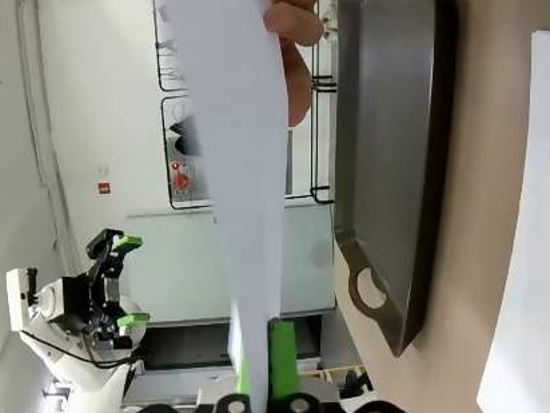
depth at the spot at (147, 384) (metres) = 5.07
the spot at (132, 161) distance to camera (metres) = 4.34
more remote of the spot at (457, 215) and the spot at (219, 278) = spot at (219, 278)
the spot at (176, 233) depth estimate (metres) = 4.73
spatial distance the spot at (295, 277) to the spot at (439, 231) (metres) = 4.69
